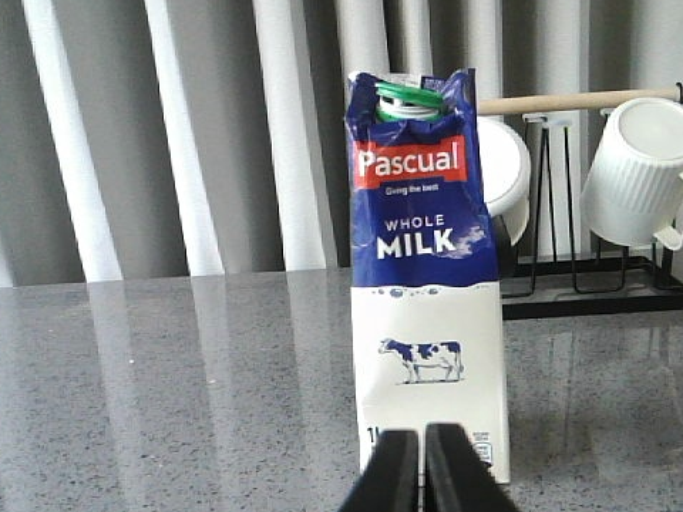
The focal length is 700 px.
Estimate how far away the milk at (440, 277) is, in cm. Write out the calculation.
Real size ≈ 6.4 cm
Edge pixels: (353, 282), (496, 274)
Size in the image = √((496 - 353)² + (282 - 274)²) = 143 px
Distance from the camera = focal length × real size / size in the image = 700 × 6.4 / 143 = 31.3 cm
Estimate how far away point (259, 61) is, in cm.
75.4
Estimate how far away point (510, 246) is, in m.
0.52
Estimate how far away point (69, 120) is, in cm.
71.9
